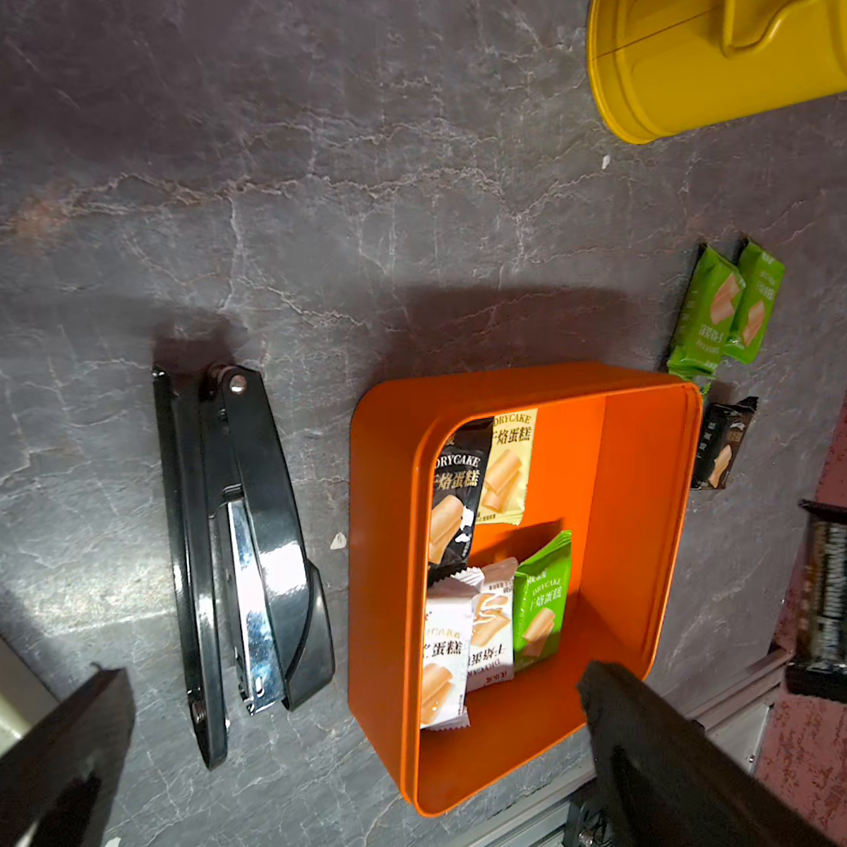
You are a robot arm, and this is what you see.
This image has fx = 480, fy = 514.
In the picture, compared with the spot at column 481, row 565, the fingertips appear lower.
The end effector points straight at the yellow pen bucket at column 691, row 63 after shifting 6 inches to the right and 5 inches up.
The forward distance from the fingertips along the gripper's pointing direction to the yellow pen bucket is 7 inches.
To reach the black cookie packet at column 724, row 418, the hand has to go right.
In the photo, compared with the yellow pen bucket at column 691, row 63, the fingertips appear lower.
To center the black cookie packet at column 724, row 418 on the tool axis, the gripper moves 11 inches to the right and 3 inches down.
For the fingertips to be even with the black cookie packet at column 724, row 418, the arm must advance 10 inches.
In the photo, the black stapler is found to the left of the gripper.
